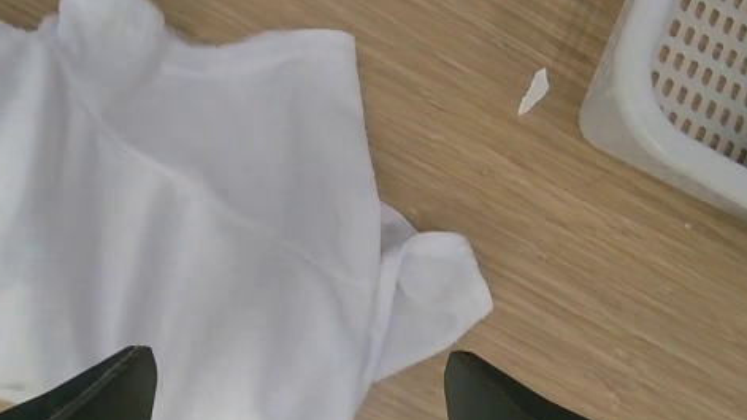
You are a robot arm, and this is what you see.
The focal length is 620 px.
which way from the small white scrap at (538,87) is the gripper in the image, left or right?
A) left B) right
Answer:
A
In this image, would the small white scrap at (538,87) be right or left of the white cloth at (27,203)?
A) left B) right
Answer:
B
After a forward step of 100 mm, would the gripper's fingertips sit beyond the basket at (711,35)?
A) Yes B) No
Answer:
B
